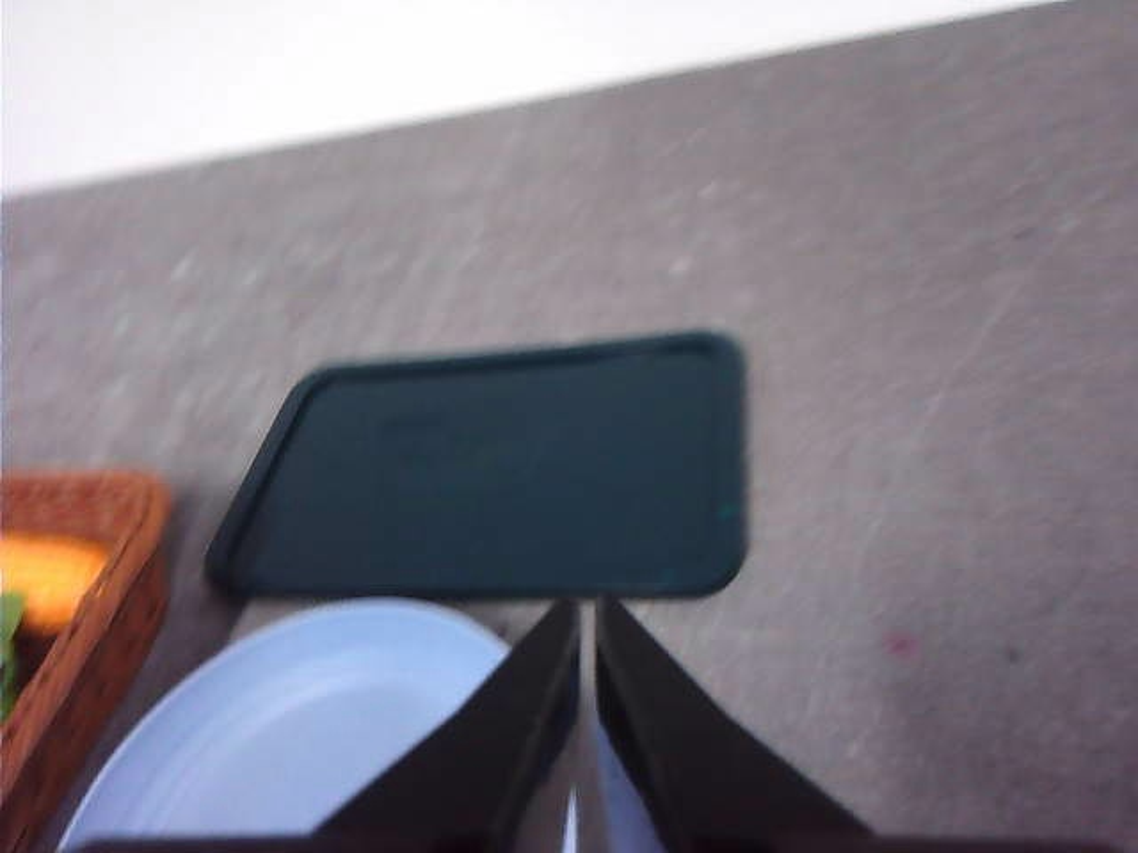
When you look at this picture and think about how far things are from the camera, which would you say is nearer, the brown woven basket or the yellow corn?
Between the brown woven basket and the yellow corn, the lens is nearest to the brown woven basket.
